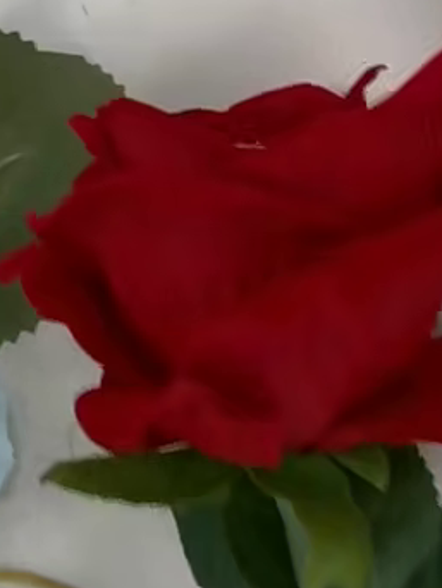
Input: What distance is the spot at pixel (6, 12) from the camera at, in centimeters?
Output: 16.0 cm
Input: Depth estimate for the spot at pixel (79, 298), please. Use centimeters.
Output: 10.1 cm
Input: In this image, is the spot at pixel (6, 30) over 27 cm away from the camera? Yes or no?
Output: no
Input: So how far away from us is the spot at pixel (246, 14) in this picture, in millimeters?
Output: 140 mm
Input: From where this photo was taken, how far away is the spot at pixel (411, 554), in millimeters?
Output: 145 mm
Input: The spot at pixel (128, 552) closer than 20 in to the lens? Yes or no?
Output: yes
